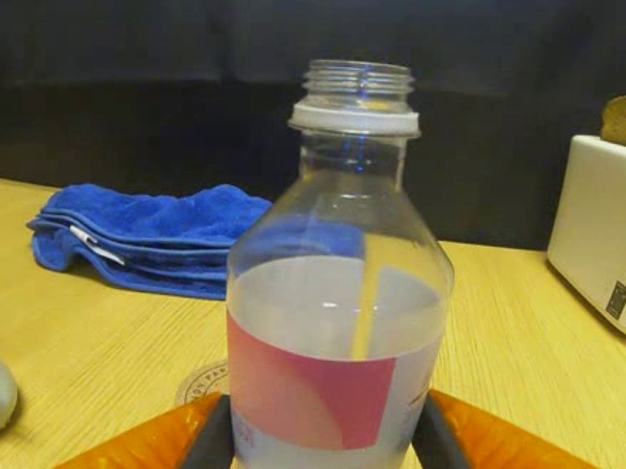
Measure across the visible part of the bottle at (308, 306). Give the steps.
Real size: about 5.4 cm
Edges: (227, 301), (446, 316)
Size in the image = sqrt((446 - 227)^2 + (316 - 301)^2) = 220 px
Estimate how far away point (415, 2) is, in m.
0.439
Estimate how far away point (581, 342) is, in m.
0.304
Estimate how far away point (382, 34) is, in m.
0.457
